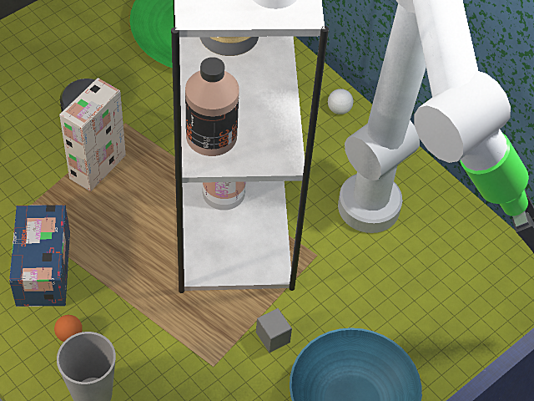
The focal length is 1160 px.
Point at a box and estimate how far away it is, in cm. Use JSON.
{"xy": [40, 256], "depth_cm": 166.4}
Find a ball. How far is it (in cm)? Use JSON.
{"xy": [68, 327], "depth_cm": 164.2}
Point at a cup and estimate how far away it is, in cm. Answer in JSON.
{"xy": [88, 366], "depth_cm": 161.3}
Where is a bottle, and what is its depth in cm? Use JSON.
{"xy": [211, 109], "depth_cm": 143.9}
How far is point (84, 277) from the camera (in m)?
1.735
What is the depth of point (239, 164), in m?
1.512
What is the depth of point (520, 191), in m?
1.397
